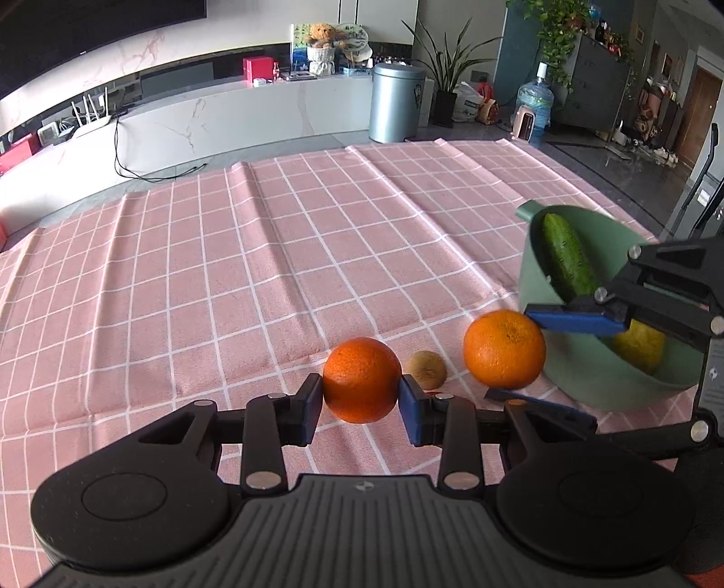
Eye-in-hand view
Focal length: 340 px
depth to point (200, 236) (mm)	318
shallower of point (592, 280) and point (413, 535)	point (413, 535)
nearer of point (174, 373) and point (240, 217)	point (174, 373)
